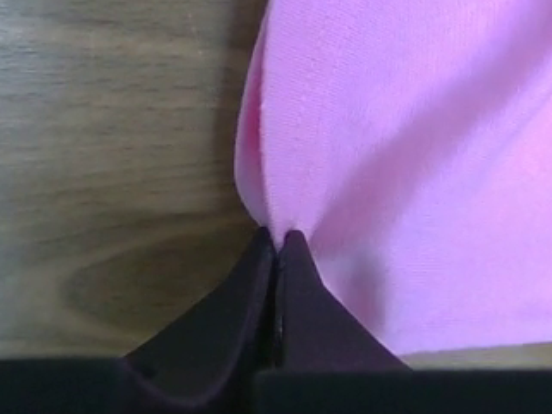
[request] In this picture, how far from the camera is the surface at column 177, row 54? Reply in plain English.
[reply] In this image, the depth of the surface at column 177, row 54 is roughly 137 mm.
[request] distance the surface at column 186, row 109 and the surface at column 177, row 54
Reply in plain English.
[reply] The actual distance between the surface at column 186, row 109 and the surface at column 177, row 54 is close to 12 mm.
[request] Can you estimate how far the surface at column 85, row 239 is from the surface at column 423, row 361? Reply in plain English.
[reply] Measured point to point, the surface at column 423, row 361 and the surface at column 85, row 239 are 89 mm apart.
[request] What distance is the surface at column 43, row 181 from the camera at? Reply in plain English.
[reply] Looking through the camera, the surface at column 43, row 181 is about 139 mm away.
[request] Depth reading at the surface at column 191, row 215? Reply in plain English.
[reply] The camera sees the surface at column 191, row 215 at a depth of 148 mm.
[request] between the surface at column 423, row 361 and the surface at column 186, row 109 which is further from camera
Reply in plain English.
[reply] Given the surface at column 423, row 361 and the surface at column 186, row 109, the farther one from the lens is the surface at column 423, row 361.
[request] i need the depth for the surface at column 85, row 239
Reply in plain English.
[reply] In this image, the depth of the surface at column 85, row 239 is roughly 144 mm.
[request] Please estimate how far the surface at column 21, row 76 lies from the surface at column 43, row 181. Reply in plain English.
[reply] As the crow flies, the surface at column 21, row 76 to the surface at column 43, row 181 is 22 mm.
